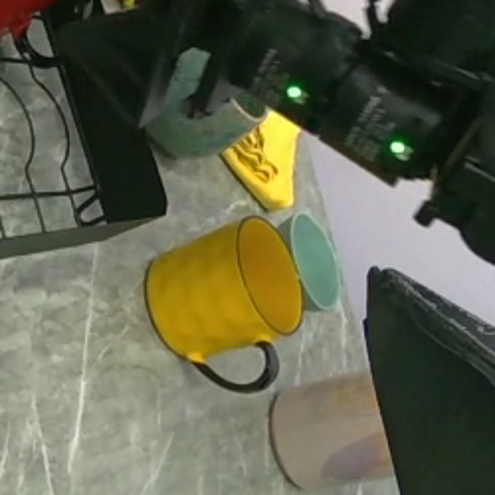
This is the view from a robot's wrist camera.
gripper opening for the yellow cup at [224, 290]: 10.9 cm
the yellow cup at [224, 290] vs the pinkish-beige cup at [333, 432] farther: the pinkish-beige cup
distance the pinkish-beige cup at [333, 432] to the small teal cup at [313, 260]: 16.7 cm
